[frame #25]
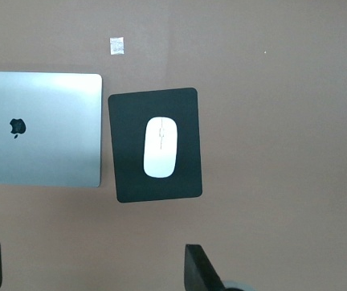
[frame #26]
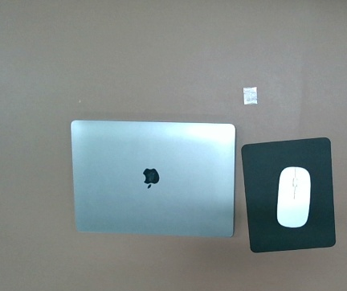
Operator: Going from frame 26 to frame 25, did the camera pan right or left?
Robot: Right
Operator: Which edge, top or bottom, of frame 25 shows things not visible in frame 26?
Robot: Bottom
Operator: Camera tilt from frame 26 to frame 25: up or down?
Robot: Down
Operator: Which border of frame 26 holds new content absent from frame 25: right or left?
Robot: Left
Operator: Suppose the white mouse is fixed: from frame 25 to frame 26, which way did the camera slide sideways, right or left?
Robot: Left
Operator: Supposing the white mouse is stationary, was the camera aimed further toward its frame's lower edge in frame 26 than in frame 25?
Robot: No
